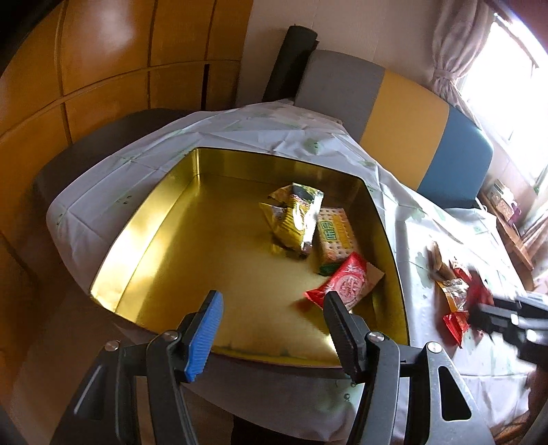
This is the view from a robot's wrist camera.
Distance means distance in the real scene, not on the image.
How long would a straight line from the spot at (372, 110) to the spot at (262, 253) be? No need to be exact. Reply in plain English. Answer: Measured in 3D, the distance from the spot at (372, 110) to the spot at (262, 253) is 95 cm.
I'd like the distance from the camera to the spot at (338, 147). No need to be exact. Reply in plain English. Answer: The spot at (338, 147) is at a depth of 48 cm.
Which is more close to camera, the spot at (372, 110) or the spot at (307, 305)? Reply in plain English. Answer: When the spot at (372, 110) and the spot at (307, 305) are compared by distance to the camera, the closer is the spot at (307, 305).
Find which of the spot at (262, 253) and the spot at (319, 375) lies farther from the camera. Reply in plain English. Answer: In this photo, of the spot at (262, 253) and the spot at (319, 375), the more distant one is the spot at (262, 253).
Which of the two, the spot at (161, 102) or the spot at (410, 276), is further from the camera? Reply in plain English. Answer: Depth comparison of the spot at (161, 102) and the spot at (410, 276): the farther is the spot at (161, 102).
